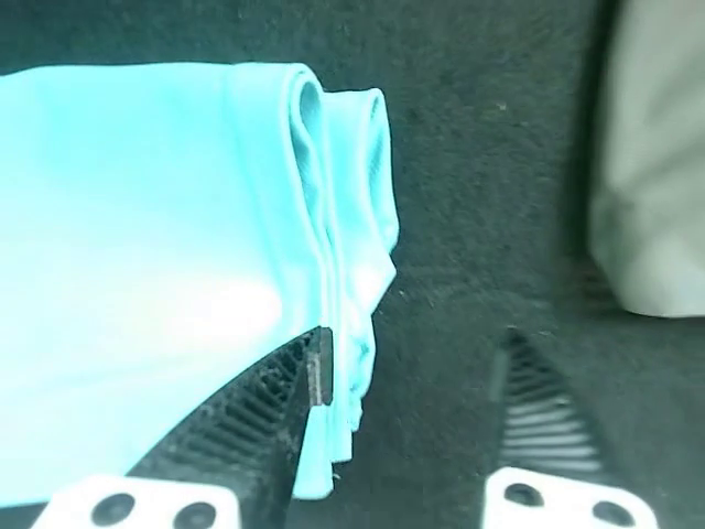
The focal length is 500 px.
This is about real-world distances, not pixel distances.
How long would a straight line from the spot at pixel (647, 293) to the spot at pixel (530, 300) be?
3.7 cm
Where along the depth axis is the spot at pixel (647, 293), counting from the camera?
15.8 cm
How far away from the viewer does the spot at pixel (454, 150) sit?
17.2 cm
camera to the spot at pixel (452, 456) distance pls
20.0 cm
